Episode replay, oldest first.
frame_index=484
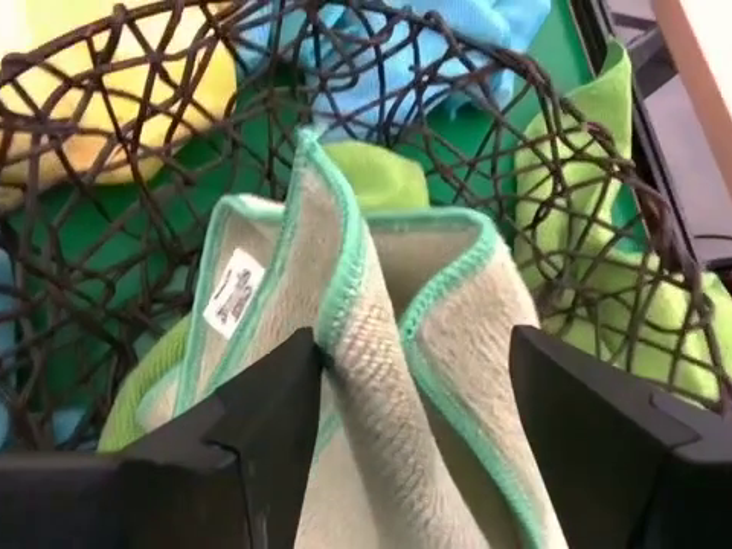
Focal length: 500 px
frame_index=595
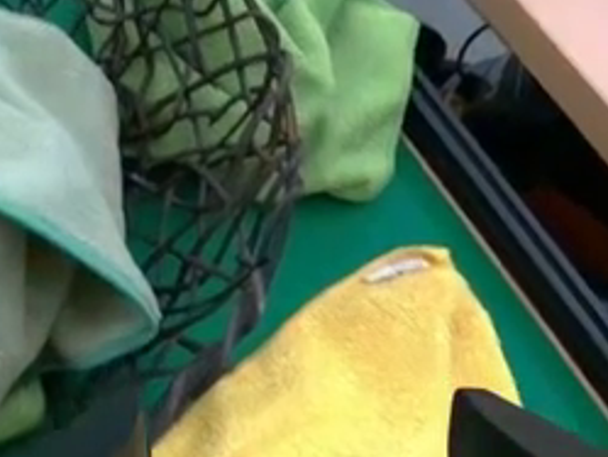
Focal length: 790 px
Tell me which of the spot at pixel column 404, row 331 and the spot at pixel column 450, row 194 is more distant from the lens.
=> The spot at pixel column 450, row 194.
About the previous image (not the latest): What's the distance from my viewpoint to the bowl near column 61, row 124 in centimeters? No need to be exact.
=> The bowl near column 61, row 124 sits about 18 centimetres away.
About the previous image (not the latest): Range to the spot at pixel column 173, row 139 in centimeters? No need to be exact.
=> The spot at pixel column 173, row 139 sits about 23 centimetres away.
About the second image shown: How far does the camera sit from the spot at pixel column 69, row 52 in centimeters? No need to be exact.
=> Roughly 32 centimetres from the viewpoint.
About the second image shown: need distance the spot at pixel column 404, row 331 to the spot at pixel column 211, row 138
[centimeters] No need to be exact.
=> roughly 12 centimetres
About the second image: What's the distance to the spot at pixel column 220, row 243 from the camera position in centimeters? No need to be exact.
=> About 30 centimetres.
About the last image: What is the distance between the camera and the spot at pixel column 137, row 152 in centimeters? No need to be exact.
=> Around 36 centimetres.
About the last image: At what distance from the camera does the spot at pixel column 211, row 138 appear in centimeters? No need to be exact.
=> Roughly 34 centimetres.
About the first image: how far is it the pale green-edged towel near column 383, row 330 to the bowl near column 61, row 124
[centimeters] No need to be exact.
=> 15 centimetres or so.
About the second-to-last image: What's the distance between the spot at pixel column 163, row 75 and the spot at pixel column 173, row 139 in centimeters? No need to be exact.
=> approx 3 centimetres
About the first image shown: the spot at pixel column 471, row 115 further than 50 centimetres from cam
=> no
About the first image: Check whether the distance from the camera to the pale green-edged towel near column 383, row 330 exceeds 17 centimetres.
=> no
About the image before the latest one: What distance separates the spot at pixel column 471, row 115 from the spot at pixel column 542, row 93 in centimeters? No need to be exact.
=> Straight line: 13 centimetres.
